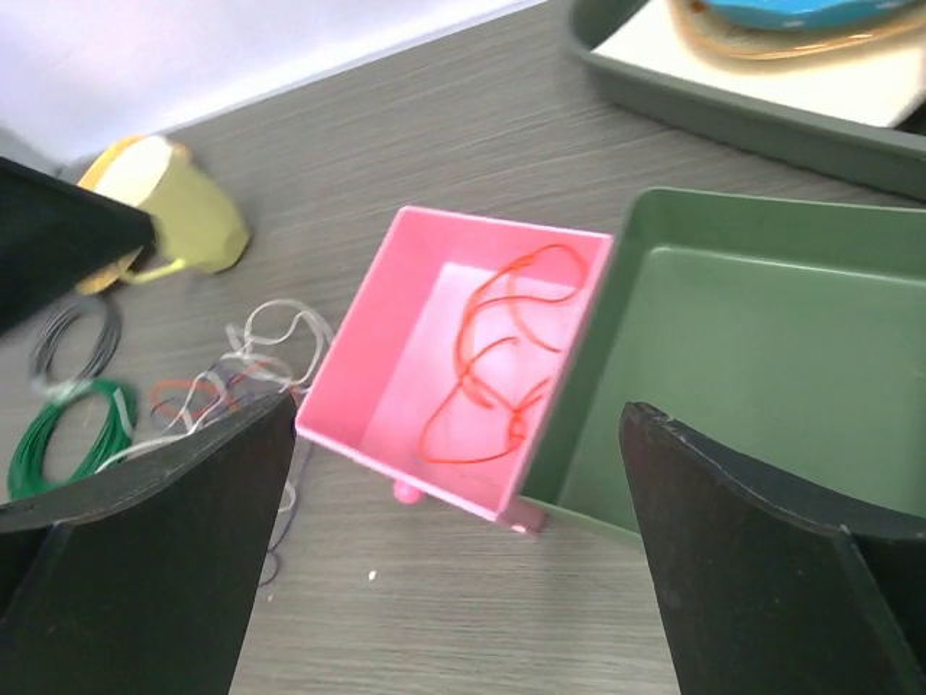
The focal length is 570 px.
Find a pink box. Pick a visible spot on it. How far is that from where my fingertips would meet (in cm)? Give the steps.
Where the fingertips would meet: at (454, 415), depth: about 14.9 cm
Pink box: at (379, 348), depth: about 39.6 cm
Ahead = object depth - fingertip depth = 39.6 - 14.9 = 24.7 cm
Right of the fingertips: about -5.7 cm
Down from the fingertips: about -1.7 cm
Distance = sqrt(ahead^2 + right^2 + down^2) = sqrt(24.7^2 + (-5.7)^2 + (-1.7)^2) = 25.4 cm
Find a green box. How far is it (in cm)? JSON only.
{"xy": [754, 362], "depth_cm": 32.5}
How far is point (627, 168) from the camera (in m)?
0.41
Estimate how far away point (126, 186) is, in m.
0.47
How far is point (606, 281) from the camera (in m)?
0.32
